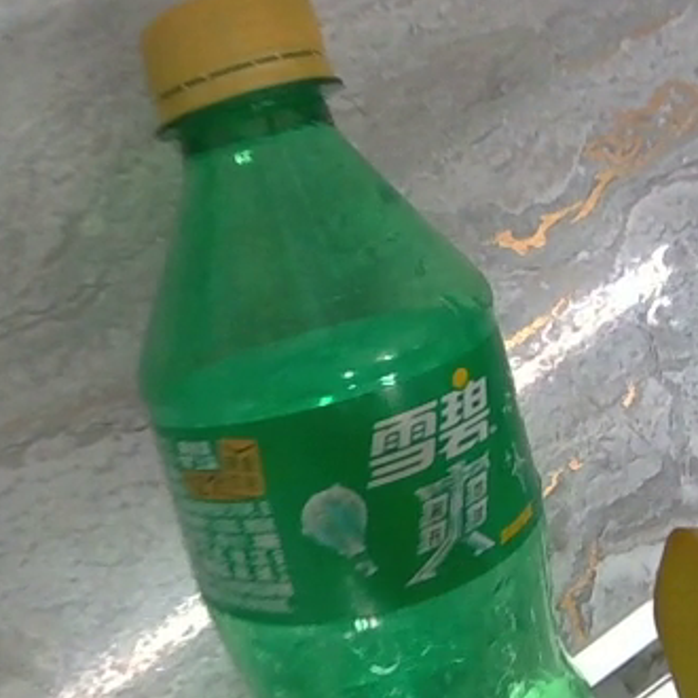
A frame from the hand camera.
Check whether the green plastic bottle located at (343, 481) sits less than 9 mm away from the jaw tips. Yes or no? no
